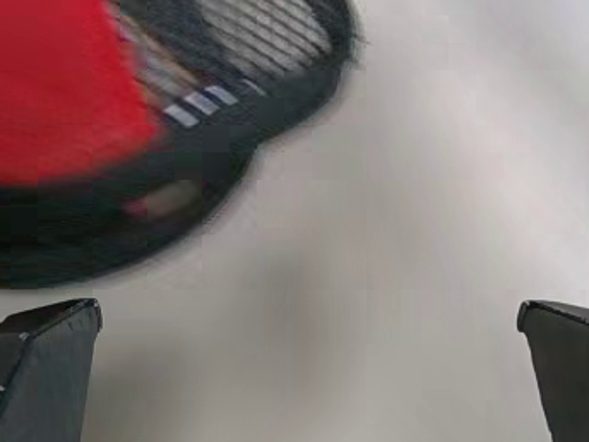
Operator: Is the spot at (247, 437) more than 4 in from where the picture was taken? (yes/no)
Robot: Yes
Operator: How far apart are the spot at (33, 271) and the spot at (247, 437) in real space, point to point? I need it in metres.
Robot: 0.054 m
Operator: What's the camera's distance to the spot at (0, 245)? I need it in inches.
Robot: 4.9 in
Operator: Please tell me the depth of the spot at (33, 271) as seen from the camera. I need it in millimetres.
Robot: 129 mm
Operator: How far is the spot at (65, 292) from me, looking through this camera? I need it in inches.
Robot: 5.2 in
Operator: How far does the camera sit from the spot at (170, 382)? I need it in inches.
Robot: 5.2 in
